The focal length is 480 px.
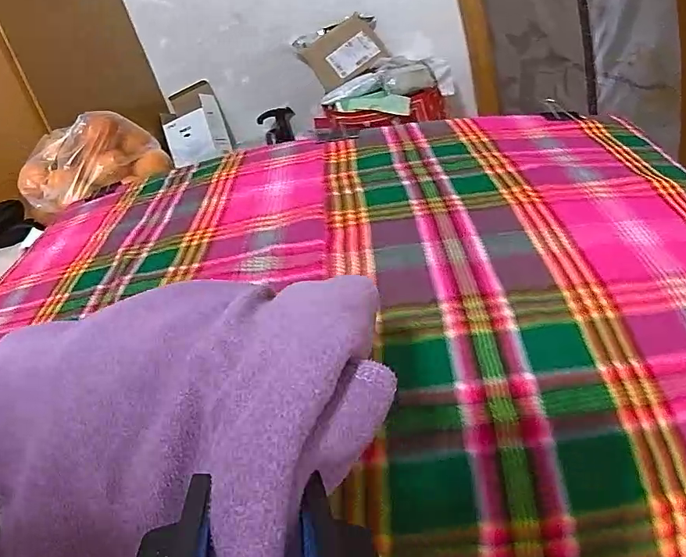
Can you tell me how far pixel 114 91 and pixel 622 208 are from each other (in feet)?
4.189

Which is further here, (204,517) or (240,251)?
(240,251)

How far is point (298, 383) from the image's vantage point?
0.116 m

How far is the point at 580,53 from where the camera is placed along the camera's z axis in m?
1.387

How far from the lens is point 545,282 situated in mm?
275

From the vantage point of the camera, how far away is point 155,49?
4.331 ft

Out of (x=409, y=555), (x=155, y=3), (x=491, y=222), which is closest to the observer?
(x=409, y=555)

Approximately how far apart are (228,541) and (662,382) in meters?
0.219

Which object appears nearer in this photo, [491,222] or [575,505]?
[575,505]

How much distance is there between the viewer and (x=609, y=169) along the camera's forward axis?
0.386 m

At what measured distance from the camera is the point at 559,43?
54.39 inches

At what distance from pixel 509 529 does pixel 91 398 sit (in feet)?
0.559

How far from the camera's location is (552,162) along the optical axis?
1.339ft

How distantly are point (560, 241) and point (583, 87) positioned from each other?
151.2 centimetres

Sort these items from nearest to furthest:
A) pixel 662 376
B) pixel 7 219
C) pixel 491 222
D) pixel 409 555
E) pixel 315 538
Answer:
pixel 315 538 → pixel 409 555 → pixel 662 376 → pixel 491 222 → pixel 7 219

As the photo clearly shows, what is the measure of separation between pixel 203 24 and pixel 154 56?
0.198 meters

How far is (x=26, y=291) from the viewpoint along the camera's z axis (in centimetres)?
41.6

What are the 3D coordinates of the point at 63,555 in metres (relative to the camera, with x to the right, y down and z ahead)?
(-0.086, 0.086, 0.113)

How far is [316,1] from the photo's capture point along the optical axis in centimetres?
120.3

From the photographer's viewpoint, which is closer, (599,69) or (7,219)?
(7,219)

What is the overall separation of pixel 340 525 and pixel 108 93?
4.431ft

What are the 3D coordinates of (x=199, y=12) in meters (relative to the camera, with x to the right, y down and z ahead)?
(-0.382, -0.823, 1.242)

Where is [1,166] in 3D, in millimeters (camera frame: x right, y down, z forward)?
(-819, -320, 951)
